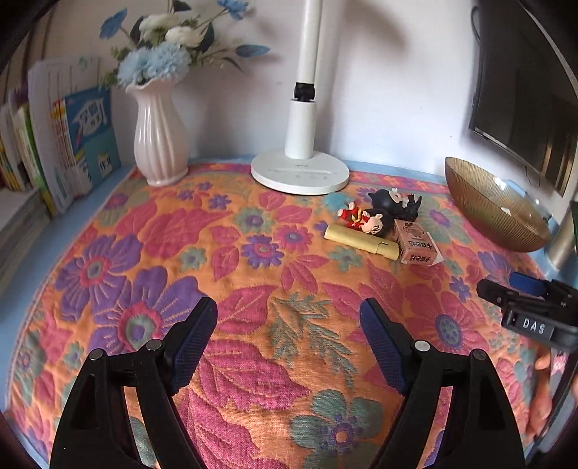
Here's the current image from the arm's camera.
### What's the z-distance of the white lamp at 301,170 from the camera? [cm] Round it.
32 centimetres

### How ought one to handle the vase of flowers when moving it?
Grasp the body of the vase firmly and keep it upright so that the flowers do not spill out.

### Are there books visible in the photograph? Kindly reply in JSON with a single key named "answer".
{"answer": "yes"}

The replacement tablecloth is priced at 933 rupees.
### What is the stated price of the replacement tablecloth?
933 rupees

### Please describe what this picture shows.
The picture shows a table covered with a colourful floral cloth, holding a vase of flowers, a white stand with a round base, a bowl and a small cluster of objects, with black gripper fingers in the foreground.

